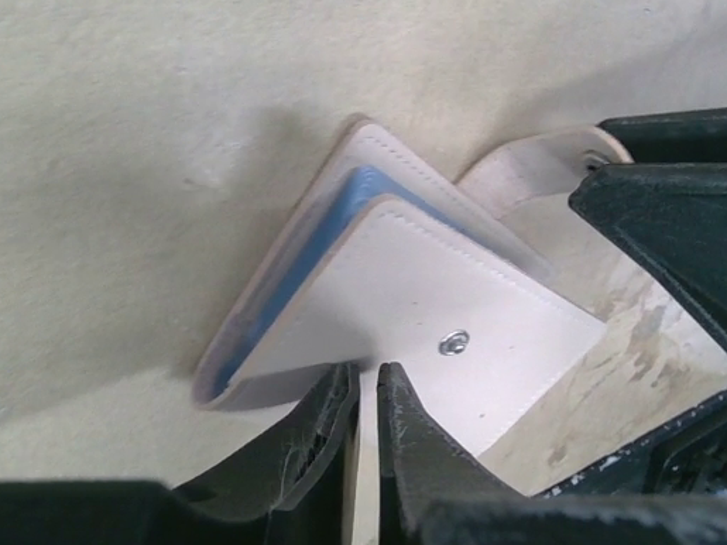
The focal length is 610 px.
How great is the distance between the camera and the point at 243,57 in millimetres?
127

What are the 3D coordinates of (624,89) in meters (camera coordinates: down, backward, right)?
(-0.061, -0.196, 0.087)

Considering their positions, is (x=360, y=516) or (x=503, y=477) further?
(x=503, y=477)

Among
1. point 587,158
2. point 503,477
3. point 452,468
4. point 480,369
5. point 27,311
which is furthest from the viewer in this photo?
point 503,477

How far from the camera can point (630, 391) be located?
305 millimetres

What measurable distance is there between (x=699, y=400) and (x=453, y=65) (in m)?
0.314

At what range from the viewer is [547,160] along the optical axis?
0.549ft

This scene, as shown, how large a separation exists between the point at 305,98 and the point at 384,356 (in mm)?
65

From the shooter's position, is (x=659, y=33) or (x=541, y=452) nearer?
(x=659, y=33)

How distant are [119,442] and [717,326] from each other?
5.87 inches

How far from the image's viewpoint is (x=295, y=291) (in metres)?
0.150

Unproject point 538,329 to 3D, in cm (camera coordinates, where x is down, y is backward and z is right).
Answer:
(1.7, -17.6, 5.2)

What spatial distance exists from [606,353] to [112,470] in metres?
0.211

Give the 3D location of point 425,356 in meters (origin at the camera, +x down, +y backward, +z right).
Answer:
(0.022, -0.161, 0.017)

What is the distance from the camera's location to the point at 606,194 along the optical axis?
135 mm

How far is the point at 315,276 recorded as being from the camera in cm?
13.4

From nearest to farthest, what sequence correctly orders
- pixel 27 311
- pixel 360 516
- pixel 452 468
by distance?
1. pixel 452 468
2. pixel 27 311
3. pixel 360 516

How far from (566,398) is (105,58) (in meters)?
0.231

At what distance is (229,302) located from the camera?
15.2 cm

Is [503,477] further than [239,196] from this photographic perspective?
Yes

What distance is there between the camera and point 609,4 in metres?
0.175

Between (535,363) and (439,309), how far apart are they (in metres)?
0.050

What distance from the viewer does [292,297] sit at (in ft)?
0.446
